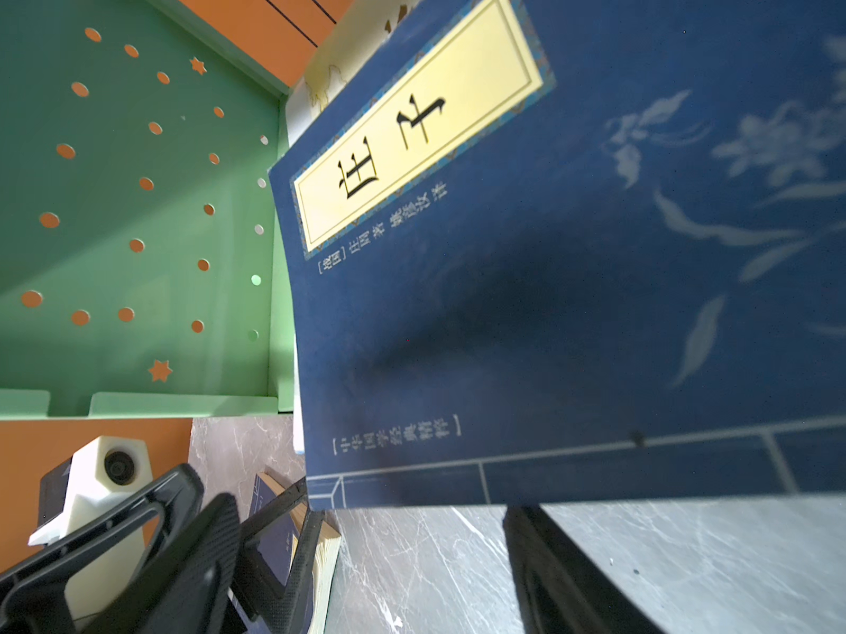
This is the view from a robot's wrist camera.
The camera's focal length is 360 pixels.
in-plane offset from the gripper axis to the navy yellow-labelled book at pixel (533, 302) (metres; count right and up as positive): (0.039, 0.051)
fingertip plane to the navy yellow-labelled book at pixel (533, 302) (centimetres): 1.6
